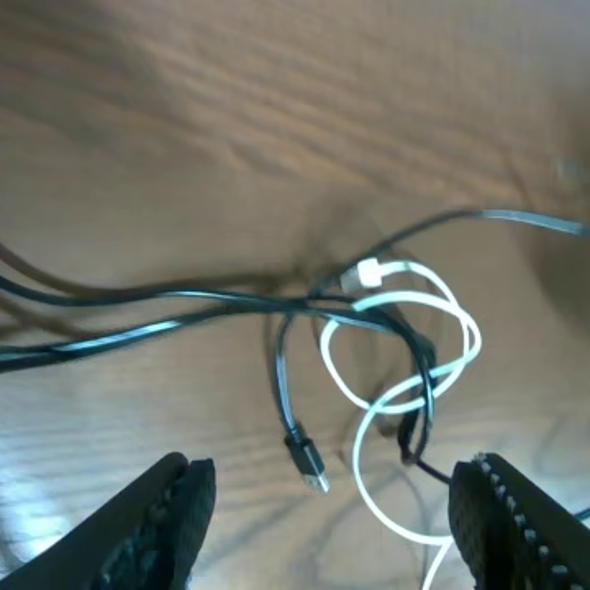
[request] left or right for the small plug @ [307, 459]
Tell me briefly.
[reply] Left, I think.
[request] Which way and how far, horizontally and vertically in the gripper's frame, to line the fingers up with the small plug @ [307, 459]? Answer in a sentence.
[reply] Shift 1.5 centimeters to the left and 13.8 centimeters down.
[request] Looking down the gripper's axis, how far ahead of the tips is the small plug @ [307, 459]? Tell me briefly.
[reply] About 15.3 centimeters, forward only.
